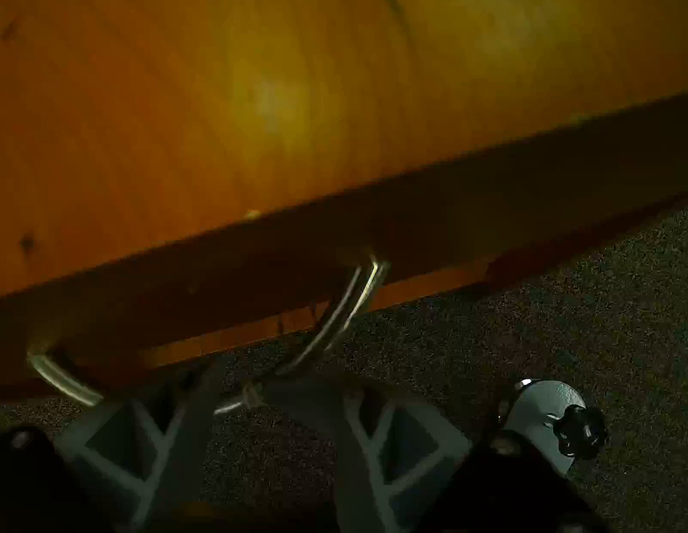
Question: How much farther away does point (484, 297) sit than point (371, 59)?
Answer: 56.8 cm

Question: How much farther away does point (423, 442) sit than point (4, 519)?
Answer: 3.8 cm

Question: Estimate the distance from the camera to point (459, 372).
Answer: 63.7 cm

Question: Range to point (282, 530)?
Answer: 59.2 cm

Question: I want to know how far point (143, 368) is from the camera.
Answer: 53.2 cm

Question: Checking: how far is point (484, 297) from point (459, 372)?
Answer: 11.6 cm

Question: I need the actual distance from point (143, 368) to point (423, 442), not the on-screen one.
Answer: 53.9 cm

